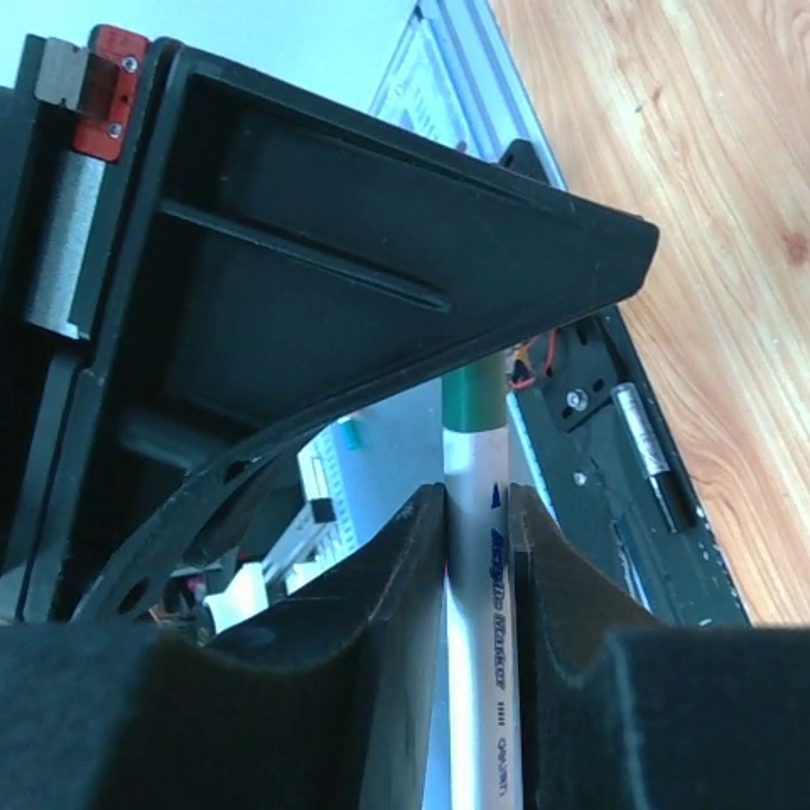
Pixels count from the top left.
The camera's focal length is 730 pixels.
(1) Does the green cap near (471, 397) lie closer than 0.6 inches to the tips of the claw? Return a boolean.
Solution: False
